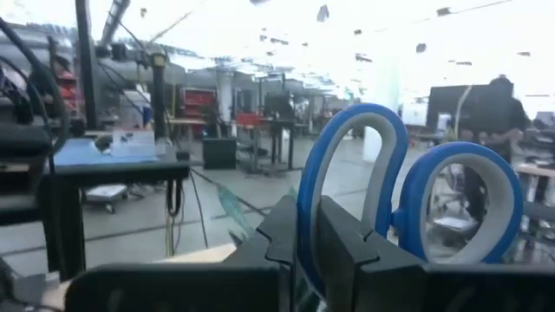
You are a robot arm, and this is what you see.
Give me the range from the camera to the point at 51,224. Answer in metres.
about 0.720 m
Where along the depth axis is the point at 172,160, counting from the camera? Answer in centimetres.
about 86.7 cm
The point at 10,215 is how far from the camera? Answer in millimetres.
about 673 mm
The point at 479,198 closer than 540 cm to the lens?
yes
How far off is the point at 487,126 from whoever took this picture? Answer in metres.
about 2.414 m
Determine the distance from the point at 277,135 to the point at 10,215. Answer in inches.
about 180.6 in
